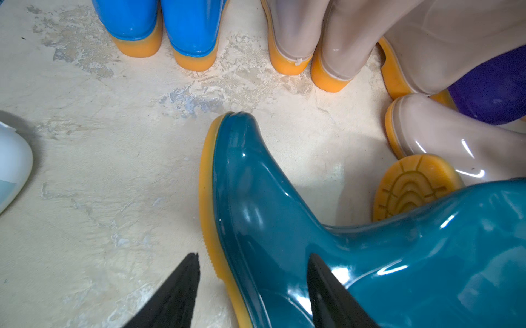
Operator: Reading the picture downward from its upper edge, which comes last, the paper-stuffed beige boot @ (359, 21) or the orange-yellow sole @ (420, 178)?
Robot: the orange-yellow sole
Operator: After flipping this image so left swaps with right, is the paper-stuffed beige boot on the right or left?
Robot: left
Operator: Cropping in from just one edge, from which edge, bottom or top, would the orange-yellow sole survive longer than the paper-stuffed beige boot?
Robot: top
